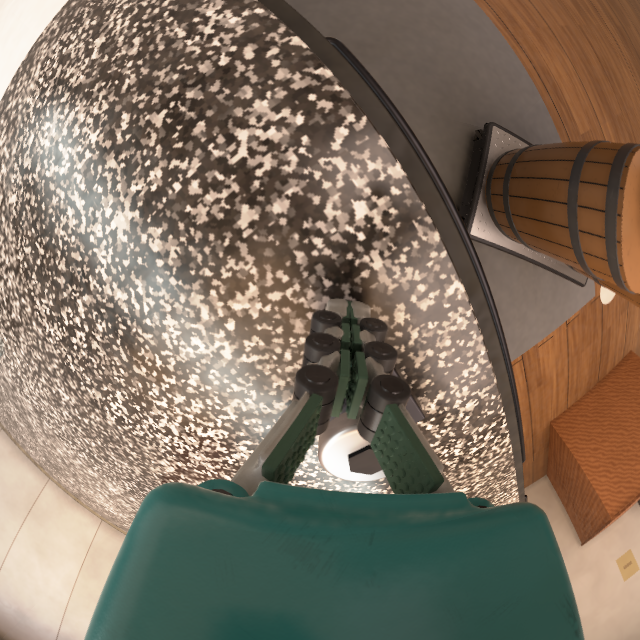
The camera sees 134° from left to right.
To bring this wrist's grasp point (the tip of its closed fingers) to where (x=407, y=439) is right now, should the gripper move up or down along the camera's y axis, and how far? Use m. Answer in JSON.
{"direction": "down", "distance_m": 0.029}

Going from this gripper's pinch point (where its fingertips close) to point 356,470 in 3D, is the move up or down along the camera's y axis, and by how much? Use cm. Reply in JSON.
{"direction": "down", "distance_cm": 8.3}

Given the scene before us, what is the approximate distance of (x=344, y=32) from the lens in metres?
0.65

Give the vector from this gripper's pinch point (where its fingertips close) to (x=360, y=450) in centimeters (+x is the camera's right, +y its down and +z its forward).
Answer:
(0.8, 6.6, -1.1)

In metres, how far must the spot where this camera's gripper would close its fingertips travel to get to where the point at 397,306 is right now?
0.04

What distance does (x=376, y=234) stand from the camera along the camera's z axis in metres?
0.14

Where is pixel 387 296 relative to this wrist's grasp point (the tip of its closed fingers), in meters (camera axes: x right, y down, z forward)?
(0.026, -0.020, 0.011)

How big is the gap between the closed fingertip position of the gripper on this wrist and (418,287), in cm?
5.2

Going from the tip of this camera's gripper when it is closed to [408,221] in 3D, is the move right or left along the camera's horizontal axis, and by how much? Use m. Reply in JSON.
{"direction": "right", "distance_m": 0.035}

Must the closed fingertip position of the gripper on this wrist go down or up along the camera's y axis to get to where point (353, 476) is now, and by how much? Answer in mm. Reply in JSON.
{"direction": "down", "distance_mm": 92}

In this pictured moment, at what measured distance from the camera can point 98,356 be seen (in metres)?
0.18

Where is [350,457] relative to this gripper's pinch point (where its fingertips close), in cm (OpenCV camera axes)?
(0.3, 7.0, -1.1)

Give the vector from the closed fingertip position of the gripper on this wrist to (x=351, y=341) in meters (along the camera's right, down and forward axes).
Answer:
(0.000, 0.004, -0.025)

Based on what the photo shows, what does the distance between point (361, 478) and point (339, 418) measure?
0.05 meters

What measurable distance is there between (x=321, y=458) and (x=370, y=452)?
0.094ft

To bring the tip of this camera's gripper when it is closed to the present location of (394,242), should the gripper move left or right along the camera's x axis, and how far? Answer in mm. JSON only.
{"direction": "right", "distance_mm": 27}

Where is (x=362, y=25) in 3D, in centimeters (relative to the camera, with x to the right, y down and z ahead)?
(16.9, -117.3, 62.4)

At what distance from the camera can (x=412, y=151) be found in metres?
0.15

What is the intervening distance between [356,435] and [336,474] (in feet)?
0.13

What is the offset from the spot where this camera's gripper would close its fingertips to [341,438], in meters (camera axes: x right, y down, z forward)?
(-0.003, 0.057, -0.014)
